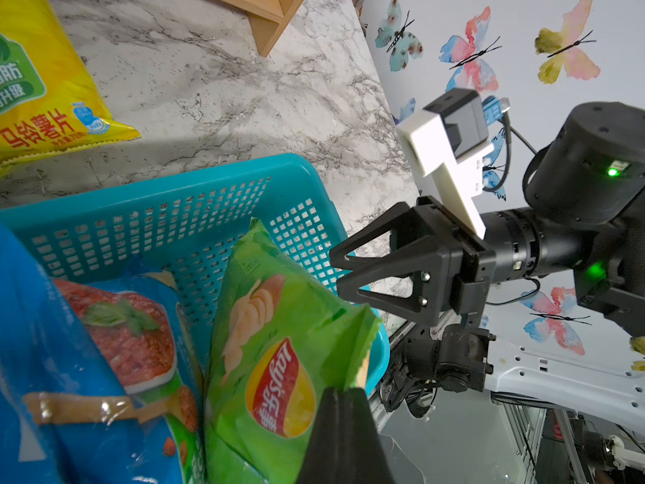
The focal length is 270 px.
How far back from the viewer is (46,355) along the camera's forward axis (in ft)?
0.30

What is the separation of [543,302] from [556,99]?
400mm

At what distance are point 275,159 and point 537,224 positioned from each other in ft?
0.79

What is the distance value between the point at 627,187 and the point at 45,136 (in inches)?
13.90

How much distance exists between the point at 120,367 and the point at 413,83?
0.76 m

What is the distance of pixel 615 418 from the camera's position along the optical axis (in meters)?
0.29

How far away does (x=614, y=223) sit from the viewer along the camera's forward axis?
0.17m

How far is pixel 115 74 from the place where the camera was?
31.4 cm

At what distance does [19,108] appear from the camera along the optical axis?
175mm

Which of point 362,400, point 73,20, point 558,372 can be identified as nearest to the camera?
point 362,400

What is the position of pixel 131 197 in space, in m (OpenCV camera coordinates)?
(-0.137, -0.030, 0.206)

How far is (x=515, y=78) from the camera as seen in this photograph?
1.737 feet

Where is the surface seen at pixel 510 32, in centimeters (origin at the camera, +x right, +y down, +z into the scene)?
(37.3, -38.8, 51.9)

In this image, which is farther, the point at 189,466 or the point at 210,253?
the point at 210,253

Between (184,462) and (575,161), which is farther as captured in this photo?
(575,161)

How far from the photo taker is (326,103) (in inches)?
20.70

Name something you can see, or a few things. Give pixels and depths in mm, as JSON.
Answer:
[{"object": "green potato chips bag", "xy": [276, 334], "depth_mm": 118}]

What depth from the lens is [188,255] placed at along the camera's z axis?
31.9cm
